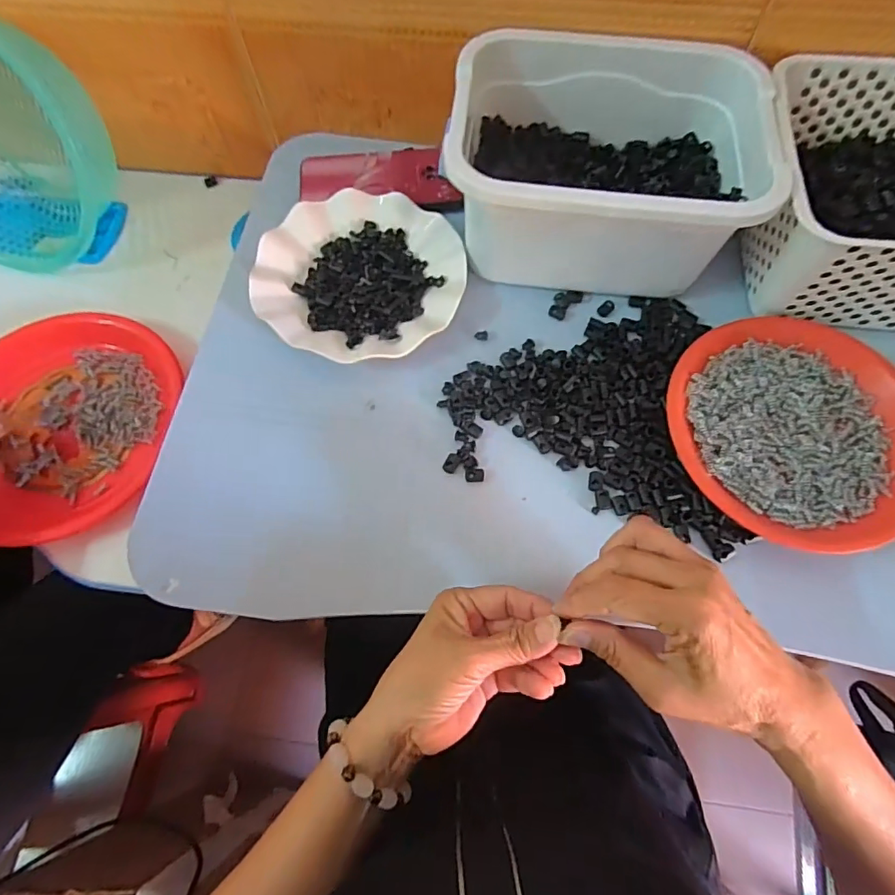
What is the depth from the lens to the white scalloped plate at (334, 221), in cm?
46.1
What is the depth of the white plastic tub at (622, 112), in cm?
44.2
